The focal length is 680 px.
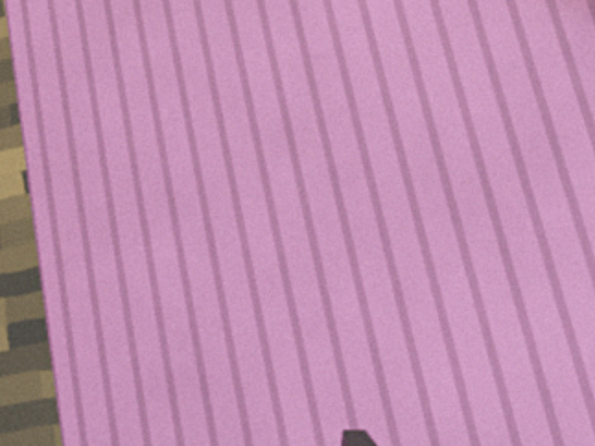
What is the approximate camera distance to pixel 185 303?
0.226 m

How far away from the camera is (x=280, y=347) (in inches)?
8.68

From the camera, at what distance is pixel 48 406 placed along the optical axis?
1.119 metres

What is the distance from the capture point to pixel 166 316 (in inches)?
8.89

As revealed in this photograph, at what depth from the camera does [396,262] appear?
8.72 inches

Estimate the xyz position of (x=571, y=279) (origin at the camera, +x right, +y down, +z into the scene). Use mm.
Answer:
(80, 17, 216)

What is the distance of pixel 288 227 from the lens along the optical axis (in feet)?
0.744

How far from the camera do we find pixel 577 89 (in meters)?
0.225

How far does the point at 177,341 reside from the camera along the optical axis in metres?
0.224

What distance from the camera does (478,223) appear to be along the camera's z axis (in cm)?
22.1

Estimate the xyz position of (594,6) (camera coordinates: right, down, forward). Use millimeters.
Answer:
(91, -67, 229)
